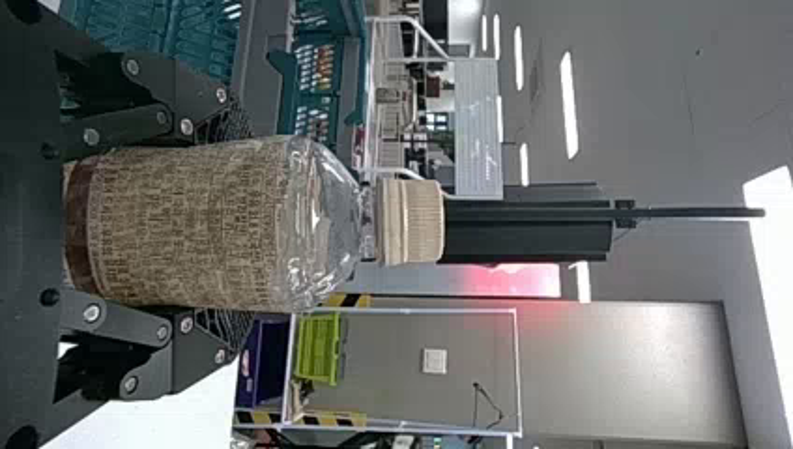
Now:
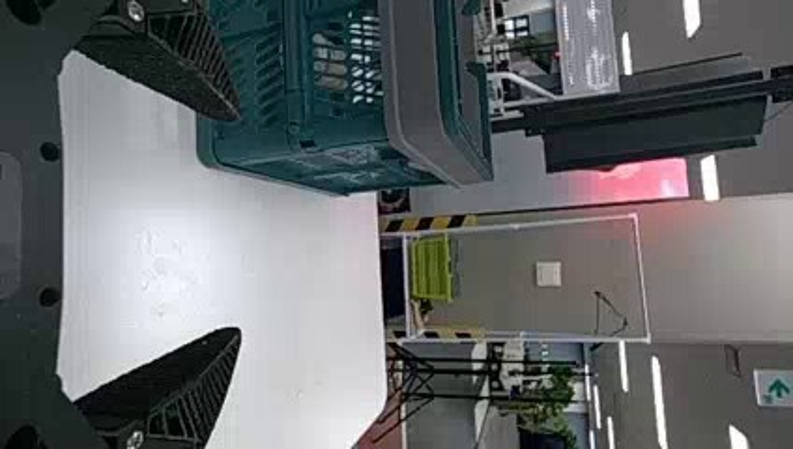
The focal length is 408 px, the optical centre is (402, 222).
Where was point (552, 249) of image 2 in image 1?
[440, 337]
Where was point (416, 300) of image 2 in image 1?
[297, 381]
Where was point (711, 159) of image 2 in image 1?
[584, 266]
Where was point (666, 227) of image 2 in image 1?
[541, 324]
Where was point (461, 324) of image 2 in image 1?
[341, 410]
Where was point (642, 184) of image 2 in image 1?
[521, 282]
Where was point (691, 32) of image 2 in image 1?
[571, 155]
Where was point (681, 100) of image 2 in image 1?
[550, 215]
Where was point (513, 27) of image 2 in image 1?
[433, 120]
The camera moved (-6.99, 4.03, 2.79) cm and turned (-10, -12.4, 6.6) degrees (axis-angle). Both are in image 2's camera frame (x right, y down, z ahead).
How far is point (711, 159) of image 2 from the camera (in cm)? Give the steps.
Same point in image 1: (584, 266)
Lens distortion: small
Corrected for the turn = (584, 266) rotated by (10, 12.4, -6.6) degrees = (704, 166)
Shift in x = 704 − 711 = -7 px, too small to triangulate
Estimated depth ≈ 330.8 cm
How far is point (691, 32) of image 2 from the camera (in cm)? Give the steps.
Same point in image 1: (571, 155)
Lens distortion: small
Corrected for the turn = (571, 155) rotated by (10, 12.4, -6.6) degrees = (684, 36)
Shift in x = 684 − 691 = -7 px, too small to triangulate
Estimated depth ≈ 392.0 cm
